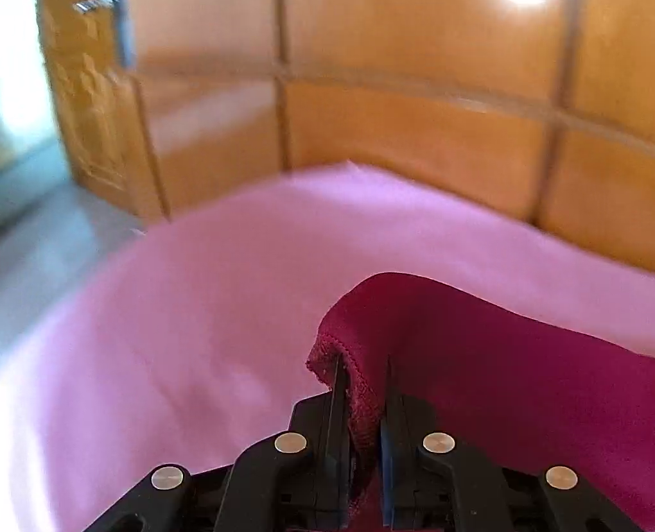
Comparing the spot at column 447, row 518 and the spot at column 652, row 247, the smaller distance from the camera belongs to the spot at column 447, row 518.
Of the two, the spot at column 646, row 63 and the spot at column 558, row 148, the farther is the spot at column 558, row 148.
The spot at column 29, row 194 sits 201.1cm from the camera.
In this image, the depth of the spot at column 460, row 236 is roughly 45.0cm.
The spot at column 45, row 338 lies at roughly 29.5cm from the camera.
